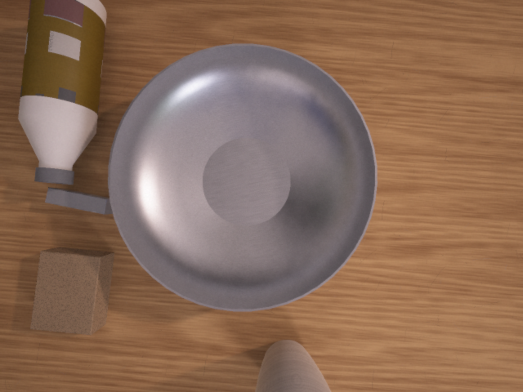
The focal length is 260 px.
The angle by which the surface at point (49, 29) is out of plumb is 79°.
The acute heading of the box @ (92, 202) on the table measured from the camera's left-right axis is 11°.
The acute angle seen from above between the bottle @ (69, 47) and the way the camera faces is 2°.
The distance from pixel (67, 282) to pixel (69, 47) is 22.1 centimetres.
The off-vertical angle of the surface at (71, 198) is 90°.
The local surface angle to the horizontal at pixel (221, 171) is 0°.
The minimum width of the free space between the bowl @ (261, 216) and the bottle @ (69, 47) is 4.8 centimetres.
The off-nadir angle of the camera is 2°.
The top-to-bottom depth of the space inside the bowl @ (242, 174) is 6.0 centimetres.
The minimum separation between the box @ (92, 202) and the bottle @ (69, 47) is 0.4 centimetres.
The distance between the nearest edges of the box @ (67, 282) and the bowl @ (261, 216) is 5.2 centimetres.
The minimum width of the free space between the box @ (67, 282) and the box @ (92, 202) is 4.1 centimetres.
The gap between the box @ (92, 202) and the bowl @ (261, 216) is 3.6 centimetres.
